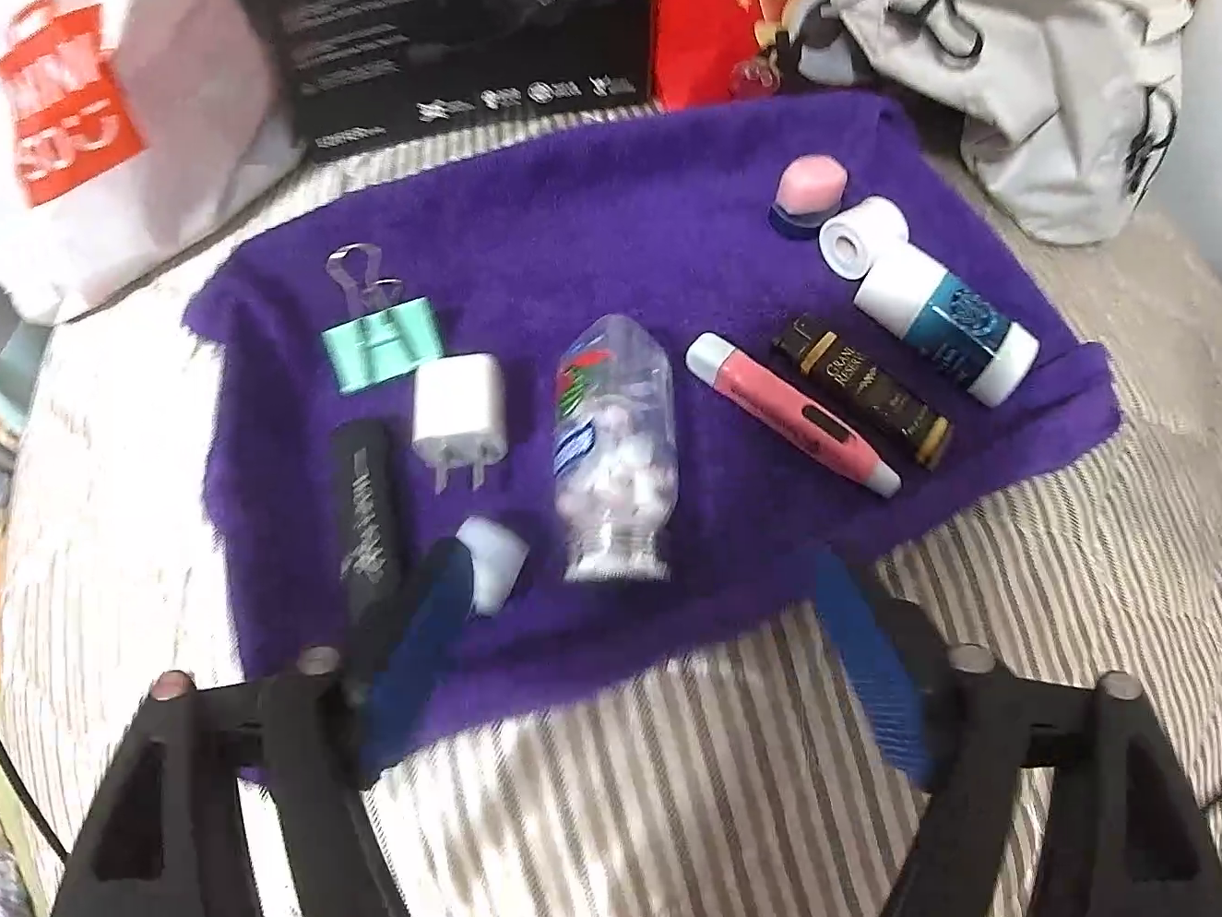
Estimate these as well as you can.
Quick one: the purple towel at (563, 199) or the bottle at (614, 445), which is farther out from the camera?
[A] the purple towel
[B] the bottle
[A] the purple towel

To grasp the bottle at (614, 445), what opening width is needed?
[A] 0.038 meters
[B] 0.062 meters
[A] 0.038 meters

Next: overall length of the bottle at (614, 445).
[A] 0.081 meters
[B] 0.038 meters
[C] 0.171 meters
[A] 0.081 meters

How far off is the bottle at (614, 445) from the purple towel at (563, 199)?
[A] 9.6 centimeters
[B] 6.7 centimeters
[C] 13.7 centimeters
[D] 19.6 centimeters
[C] 13.7 centimeters

